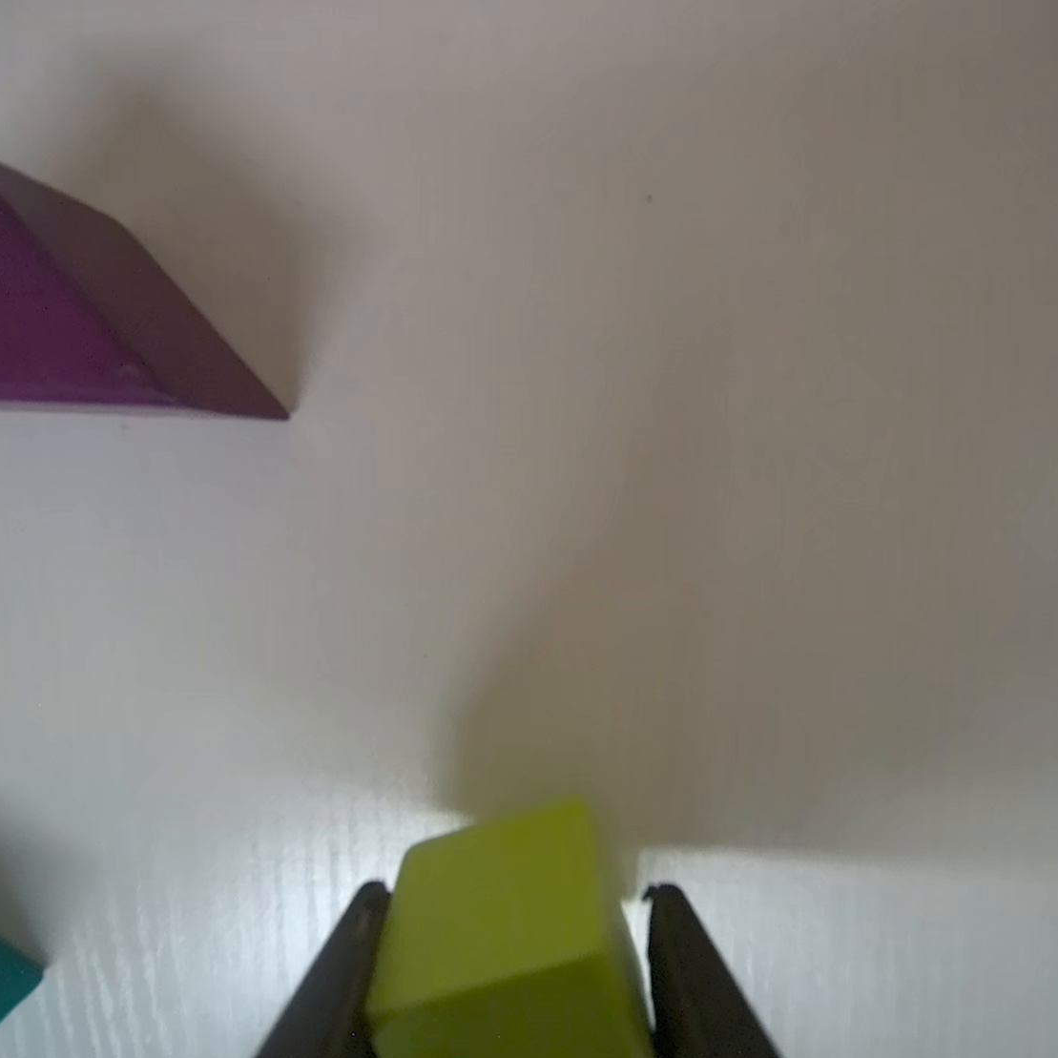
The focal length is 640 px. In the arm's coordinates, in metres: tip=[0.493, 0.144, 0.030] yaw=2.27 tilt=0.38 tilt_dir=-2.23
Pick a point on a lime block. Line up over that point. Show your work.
Lime block: pixel (506, 990)
Going straight down, the gripper lands at: (515, 928)
Gap right in the picture ≈ 0.001 m
Gap up in the picture ≈ 0.009 m (measured parallel to the ground, though from here the point appears below the landing spot)
Picture right, in the arm's axes = (cos(yaw), sin(yaw)) = (cos(2.27), sin(2.27)) = (-0.644, 0.765)
Picture up, in the arm's axes = (-sin(yaw), cos(yaw)) = (-0.765, -0.644)
Move = gap right · picture right + gap up · picture up = 0.001 · (-0.644, 0.765) + 0.009 · (-0.765, -0.644) = (-0.008, -0.005) m
New position = tip + move = (0.493, 0.144) + (-0.008, -0.005) = (0.485, 0.139) m
Distance to move = √((-0.008)² + (-0.005)²) = 0.009 m
Lined up before the move (within 0.02 m)? 0.009 < 0.02, so yes
